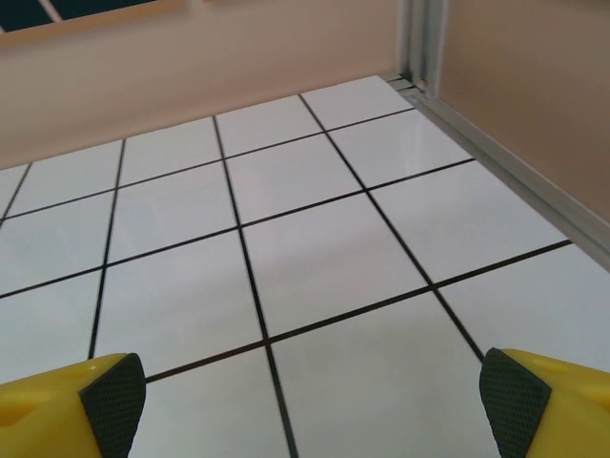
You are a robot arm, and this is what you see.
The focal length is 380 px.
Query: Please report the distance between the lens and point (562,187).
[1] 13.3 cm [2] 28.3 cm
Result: 2
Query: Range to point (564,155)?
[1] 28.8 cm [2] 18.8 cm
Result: 1
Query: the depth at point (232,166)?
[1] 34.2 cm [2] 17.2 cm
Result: 1
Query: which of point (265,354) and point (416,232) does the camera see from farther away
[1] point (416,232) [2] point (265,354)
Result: 1
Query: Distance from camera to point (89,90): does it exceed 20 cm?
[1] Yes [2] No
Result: 1
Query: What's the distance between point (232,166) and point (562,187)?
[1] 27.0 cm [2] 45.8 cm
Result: 1
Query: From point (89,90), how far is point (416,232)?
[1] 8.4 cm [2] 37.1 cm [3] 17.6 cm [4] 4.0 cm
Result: 2
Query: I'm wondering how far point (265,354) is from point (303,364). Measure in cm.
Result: 2.2 cm
